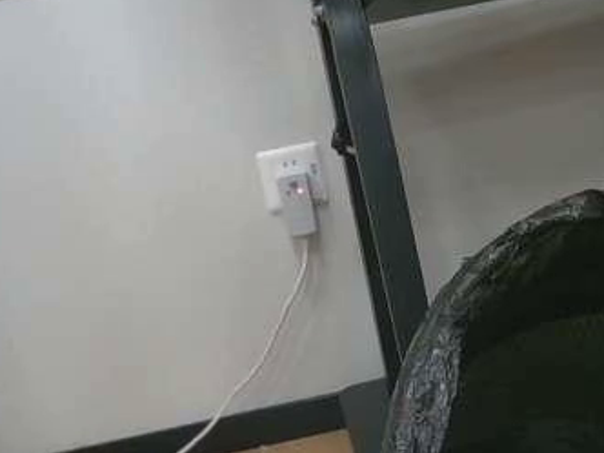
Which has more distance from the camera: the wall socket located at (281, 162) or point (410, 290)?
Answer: the wall socket located at (281, 162)
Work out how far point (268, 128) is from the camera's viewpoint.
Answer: 101.5 centimeters
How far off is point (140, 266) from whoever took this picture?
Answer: 104.4 centimeters
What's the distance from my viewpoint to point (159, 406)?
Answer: 107.9 centimeters
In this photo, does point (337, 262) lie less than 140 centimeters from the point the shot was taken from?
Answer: yes
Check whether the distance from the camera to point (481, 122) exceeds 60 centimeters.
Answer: yes
